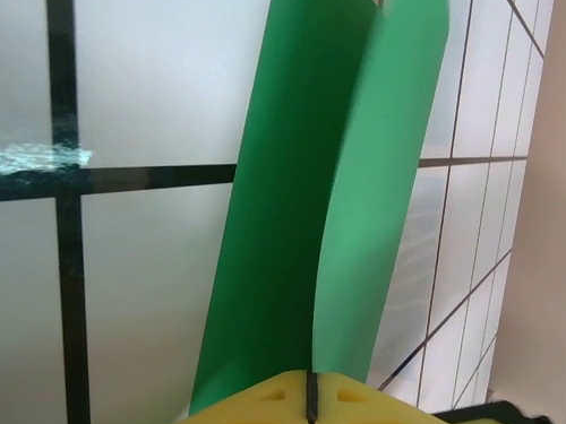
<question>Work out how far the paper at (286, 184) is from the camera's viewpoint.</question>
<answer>about 10.7 cm</answer>
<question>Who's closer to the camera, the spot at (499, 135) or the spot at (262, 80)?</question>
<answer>the spot at (262, 80)</answer>
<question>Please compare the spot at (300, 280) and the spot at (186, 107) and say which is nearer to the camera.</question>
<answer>the spot at (186, 107)</answer>
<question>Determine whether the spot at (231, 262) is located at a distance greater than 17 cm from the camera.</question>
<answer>no</answer>
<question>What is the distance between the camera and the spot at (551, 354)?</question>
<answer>about 51.1 cm</answer>
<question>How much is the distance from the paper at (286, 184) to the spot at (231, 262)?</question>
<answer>about 2.3 cm</answer>
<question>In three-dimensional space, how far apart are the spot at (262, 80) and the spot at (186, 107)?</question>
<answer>about 2.2 cm</answer>
